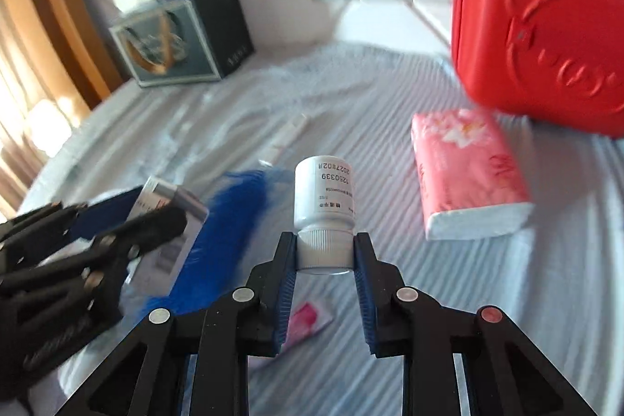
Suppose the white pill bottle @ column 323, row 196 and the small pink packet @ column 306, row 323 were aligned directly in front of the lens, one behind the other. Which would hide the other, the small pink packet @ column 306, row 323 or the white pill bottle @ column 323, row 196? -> the white pill bottle
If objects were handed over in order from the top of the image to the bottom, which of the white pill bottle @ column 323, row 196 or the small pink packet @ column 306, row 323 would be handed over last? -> the small pink packet
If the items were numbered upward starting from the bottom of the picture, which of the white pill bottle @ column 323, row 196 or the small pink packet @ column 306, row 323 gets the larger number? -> the white pill bottle
